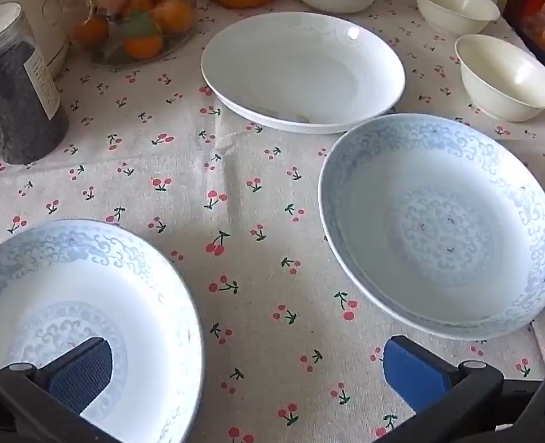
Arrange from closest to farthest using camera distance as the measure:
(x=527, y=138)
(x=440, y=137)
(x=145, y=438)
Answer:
(x=145, y=438)
(x=440, y=137)
(x=527, y=138)

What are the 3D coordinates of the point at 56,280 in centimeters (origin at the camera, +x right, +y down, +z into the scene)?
(-13.5, 3.6, 23.8)

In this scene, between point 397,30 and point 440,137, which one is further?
point 397,30

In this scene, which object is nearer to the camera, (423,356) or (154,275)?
(423,356)

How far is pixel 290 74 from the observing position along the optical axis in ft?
1.180

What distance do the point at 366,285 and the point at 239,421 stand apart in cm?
10.0

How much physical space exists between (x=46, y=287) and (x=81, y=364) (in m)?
0.148

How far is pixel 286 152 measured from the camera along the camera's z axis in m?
0.310

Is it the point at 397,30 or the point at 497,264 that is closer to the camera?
the point at 497,264

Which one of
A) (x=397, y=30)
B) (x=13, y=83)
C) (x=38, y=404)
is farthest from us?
(x=397, y=30)

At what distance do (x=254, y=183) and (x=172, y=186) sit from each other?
0.187ft

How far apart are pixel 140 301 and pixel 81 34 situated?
0.275m

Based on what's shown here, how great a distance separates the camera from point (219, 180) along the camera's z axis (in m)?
0.289

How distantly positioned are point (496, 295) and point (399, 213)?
0.281 ft

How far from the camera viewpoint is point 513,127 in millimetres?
344

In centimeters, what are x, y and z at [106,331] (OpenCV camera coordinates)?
(-9.5, 6.3, 22.3)

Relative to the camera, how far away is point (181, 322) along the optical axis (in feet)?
0.696

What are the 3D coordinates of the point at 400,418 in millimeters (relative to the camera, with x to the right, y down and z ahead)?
(71, 106, 204)

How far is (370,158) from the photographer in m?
0.296

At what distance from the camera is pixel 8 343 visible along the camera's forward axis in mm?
213

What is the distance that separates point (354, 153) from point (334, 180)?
3.1 centimetres

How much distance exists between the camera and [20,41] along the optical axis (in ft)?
0.776

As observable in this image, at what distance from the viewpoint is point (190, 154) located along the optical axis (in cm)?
30.2
